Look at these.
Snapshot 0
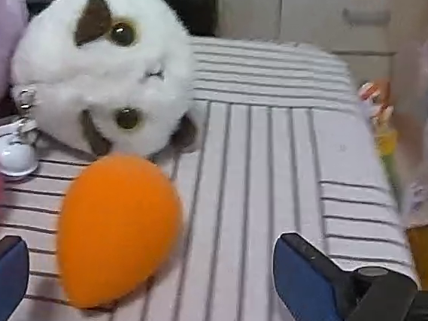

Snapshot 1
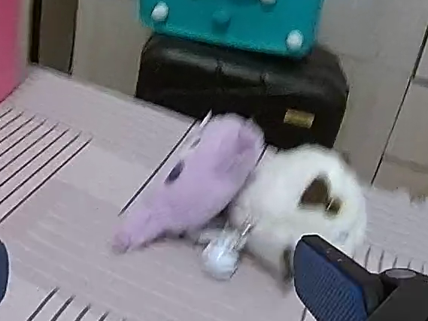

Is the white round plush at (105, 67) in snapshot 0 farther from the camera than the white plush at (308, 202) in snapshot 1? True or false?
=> False
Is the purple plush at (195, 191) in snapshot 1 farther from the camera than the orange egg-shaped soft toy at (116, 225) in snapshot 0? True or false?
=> True
